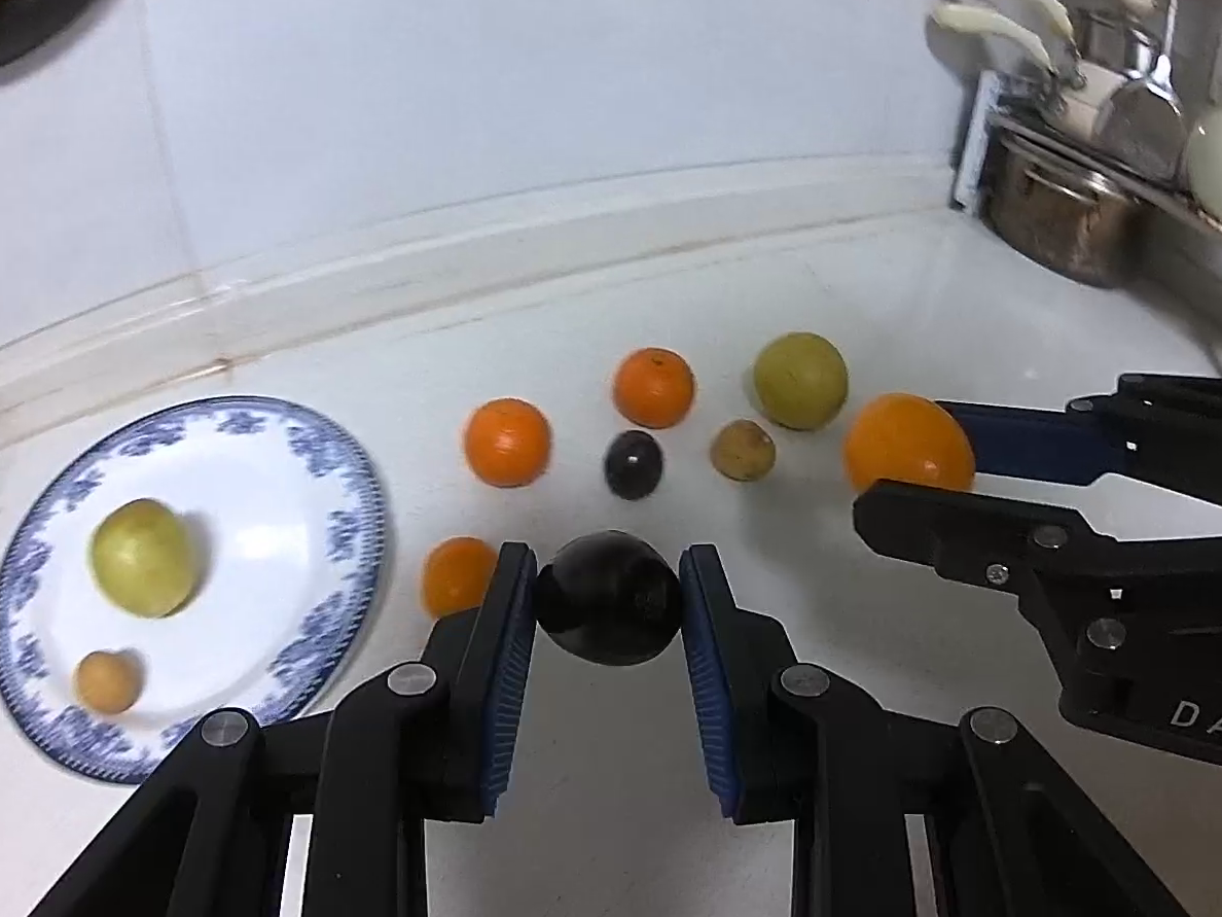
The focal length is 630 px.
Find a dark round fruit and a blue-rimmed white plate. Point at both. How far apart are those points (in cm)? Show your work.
Dark round fruit: at (611, 601), depth ≈ 10.8 cm
Blue-rimmed white plate: at (274, 490), depth ≈ 27.3 cm
Gap across the image ≈ 16.1 cm
Depth gap = 27.3 - 10.8 = 16.5 cm
Straight-line distance = sqrt(gap across the image^2 + depth gap^2) = sqrt(16.1^2 + 16.5^2) = 23.1 cm
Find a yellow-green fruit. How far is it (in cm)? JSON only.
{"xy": [142, 555], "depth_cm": 19.5}
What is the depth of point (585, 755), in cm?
19.2
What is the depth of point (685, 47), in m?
0.397
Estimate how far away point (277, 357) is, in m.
0.368
